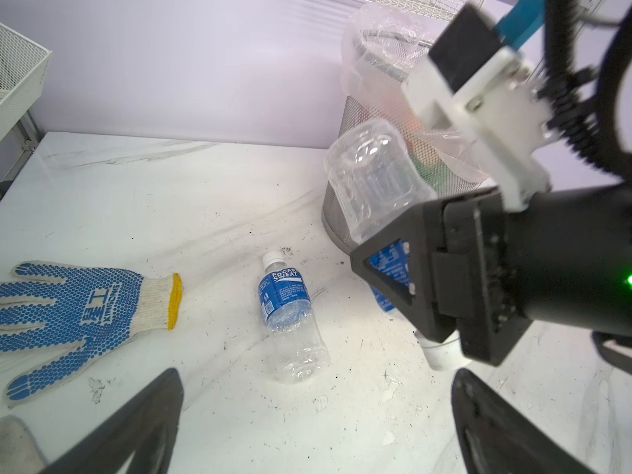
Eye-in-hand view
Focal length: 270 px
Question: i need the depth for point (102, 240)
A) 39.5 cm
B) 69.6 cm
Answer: A

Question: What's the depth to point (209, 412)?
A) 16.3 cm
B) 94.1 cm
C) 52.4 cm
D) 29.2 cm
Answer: D

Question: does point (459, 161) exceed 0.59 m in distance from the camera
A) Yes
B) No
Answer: B

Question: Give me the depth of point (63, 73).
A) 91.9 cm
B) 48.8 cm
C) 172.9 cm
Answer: B

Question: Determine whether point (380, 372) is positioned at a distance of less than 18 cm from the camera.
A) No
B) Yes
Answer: A

